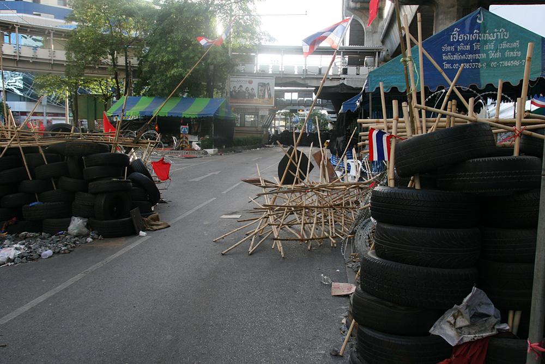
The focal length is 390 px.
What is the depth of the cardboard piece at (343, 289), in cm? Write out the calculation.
Opposite edges: (331, 288), (355, 289)
Actual size ≈ 28.5 cm
Size in the image = sqrt((355 - 331)^2 + (289 - 288)^2) = 24 px
Distance from the camera = focal length * actual size / size in the image = 390 * 28.5 / 24 = 463.1 cm
